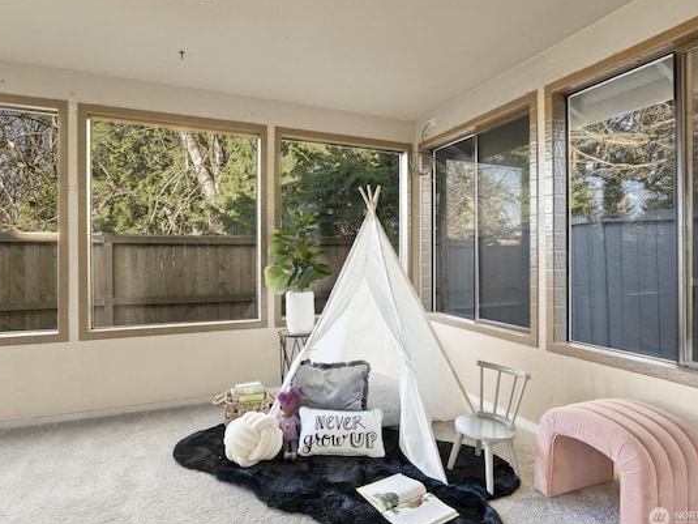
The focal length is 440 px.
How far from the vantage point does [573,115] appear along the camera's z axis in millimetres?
2842

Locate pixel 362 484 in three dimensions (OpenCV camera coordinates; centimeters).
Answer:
(6, 112, 222)

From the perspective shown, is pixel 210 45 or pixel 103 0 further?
pixel 210 45

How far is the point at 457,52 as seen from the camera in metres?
2.85

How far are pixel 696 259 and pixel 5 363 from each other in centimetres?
415

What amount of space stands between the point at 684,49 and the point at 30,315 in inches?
167

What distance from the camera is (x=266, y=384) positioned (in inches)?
146

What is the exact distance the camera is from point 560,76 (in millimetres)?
2774

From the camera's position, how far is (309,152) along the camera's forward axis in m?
3.92

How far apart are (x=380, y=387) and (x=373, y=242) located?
1094 millimetres

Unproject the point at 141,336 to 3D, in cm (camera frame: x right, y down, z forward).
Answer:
(-158, 57, 328)

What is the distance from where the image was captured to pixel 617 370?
2.45m

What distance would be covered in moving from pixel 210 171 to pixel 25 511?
2.52 metres

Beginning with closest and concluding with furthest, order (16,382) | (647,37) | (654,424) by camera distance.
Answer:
1. (654,424)
2. (647,37)
3. (16,382)

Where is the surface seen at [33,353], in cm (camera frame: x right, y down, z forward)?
(-220, 64, 299)

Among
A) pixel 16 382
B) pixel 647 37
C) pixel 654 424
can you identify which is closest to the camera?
pixel 654 424

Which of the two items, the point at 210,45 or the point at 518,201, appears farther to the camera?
the point at 518,201

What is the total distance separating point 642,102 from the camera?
246 centimetres

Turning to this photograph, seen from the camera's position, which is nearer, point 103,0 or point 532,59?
point 103,0

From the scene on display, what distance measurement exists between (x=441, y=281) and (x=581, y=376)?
5.38ft

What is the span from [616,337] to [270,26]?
2.67 meters

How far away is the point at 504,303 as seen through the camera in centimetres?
334

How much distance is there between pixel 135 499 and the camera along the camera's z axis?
2.11m
